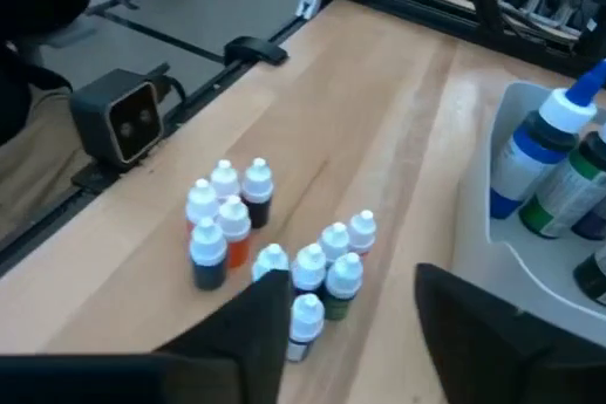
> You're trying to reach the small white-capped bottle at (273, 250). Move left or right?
left
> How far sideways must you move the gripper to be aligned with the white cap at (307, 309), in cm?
left: 1.5 centimetres
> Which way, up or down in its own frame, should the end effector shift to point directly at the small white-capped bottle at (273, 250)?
down
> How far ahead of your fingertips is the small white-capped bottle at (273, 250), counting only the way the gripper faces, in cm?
6.2 centimetres
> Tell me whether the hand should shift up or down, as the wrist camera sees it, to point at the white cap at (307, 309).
down
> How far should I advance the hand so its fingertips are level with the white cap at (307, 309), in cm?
4.2 centimetres
